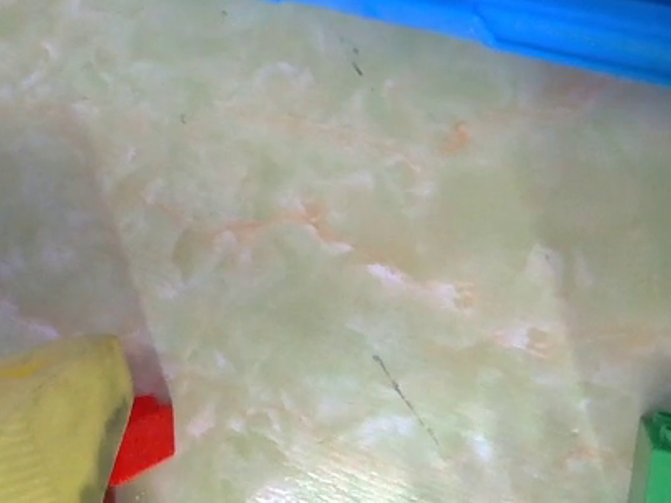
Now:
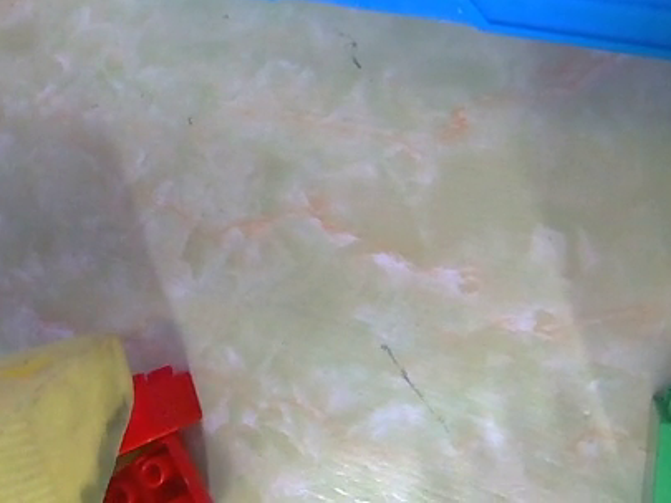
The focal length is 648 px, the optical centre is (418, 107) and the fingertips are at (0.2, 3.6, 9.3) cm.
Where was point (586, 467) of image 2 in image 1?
[572, 484]
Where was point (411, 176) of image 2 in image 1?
[410, 187]
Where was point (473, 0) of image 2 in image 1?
[485, 20]
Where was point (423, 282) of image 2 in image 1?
[418, 294]
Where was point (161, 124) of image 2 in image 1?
[152, 121]
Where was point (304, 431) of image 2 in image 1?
[291, 437]
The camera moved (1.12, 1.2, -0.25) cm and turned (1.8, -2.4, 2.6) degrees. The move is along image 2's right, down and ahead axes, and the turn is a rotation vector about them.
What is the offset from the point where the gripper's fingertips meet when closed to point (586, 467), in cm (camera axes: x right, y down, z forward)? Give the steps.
Match in image 1: (572, 484)
Lens distortion: small
Corrected for the turn = (572, 484) rotated by (-1.8, 2.4, -2.6) degrees = (622, 508)
Shift in y = 508 - 467 = 41 px
Pixels from centre = 508 - 107 = 401 px
Depth = (focal length * move down - pixels from centre * move ahead) / shift = (648 * 1.2 - 401 * (-0.25)) / 41 = (777.6 - (-100.25)) / 41 = 877.85 / 41 = 21.4 cm
Right of the camera ≈ 5.6 cm
Down from the camera ≈ 12.1 cm
From the fingertips = (right, down, depth) - fingertips = (5.6, 12.1, 21.4) - (0.2, 3.6, 9.3) = (5.4, 8.5, 12.1) cm
Between the fingers? no
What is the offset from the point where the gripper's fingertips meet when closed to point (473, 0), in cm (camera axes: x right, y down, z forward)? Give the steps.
Match in image 1: (485, 20)
Lens distortion: small
Corrected for the turn = (485, 20) rotated by (-1.8, 2.4, -2.6) degrees = (509, 37)
Shift in y = 37 - 0 = 37 px
Pixels from centre = 37 - 107 = -70 px
Depth = (focal length * move down - pixels from centre * move ahead) / shift = (648 * 1.2 - (-70) * (-0.25)) / 37 = (777.6 - 17.5) / 37 = 760.1 / 37 = 20.5 cm
Right of the camera = (x - centre x) * depth / focal length = (473 - 418) * 20.5 / 648 = 1.7 cm
Down from the camera = (y - centre y) * depth / focal length = (0 - 107) * 20.5 / 648 = -3.4 cm
From the fingertips = (right, down, depth) - fingertips = (1.7, -3.4, 20.5) - (0.2, 3.6, 9.3) = (1.5, -7.0, 11.2) cm
Between the fingers? no
